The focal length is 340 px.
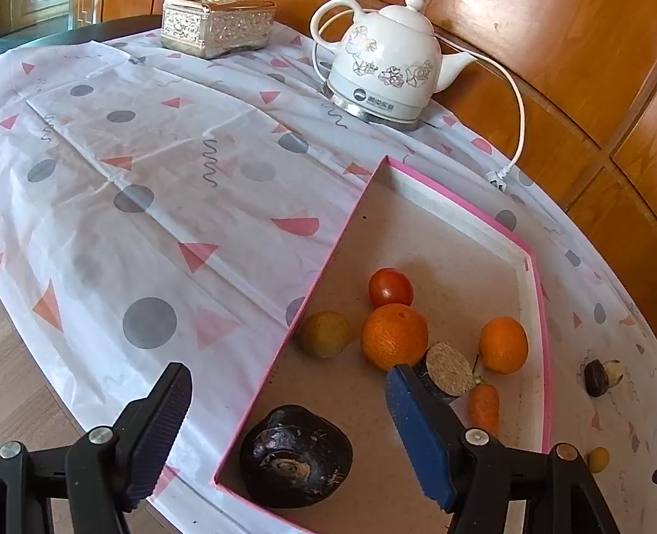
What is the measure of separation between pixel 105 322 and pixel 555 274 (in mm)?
483

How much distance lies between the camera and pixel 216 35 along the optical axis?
0.410 meters

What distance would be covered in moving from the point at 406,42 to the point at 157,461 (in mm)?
469

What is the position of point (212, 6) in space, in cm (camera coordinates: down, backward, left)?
(-39.0, -36.7, 15.7)

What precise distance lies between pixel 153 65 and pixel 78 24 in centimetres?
229.5

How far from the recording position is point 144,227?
19.9 centimetres

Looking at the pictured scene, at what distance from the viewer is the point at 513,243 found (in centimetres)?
31.4

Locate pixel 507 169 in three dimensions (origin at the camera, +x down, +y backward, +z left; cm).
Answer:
(-13.4, -40.5, -25.1)

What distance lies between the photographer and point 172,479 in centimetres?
13.5

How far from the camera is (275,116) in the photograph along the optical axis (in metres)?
0.346

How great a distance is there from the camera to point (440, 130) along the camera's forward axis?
0.505m

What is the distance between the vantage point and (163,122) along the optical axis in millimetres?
286

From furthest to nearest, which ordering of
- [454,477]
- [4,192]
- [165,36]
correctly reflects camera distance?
[165,36], [4,192], [454,477]

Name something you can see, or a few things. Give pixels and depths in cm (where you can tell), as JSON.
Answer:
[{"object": "white electric kettle", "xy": [380, 66], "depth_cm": 37.4}, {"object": "silver tissue box", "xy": [215, 24], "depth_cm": 39.2}, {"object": "pink-rimmed tray", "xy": [328, 271]}, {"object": "yellow-green fruit", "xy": [324, 333], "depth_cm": 17.2}, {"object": "tomato", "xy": [391, 287], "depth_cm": 21.0}, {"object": "cut brown fruit", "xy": [449, 371], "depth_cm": 17.9}]

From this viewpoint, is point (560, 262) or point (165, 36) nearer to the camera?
point (560, 262)

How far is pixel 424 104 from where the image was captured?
0.434m

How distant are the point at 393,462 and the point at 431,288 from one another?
0.450 ft

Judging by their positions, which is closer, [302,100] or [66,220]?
[66,220]
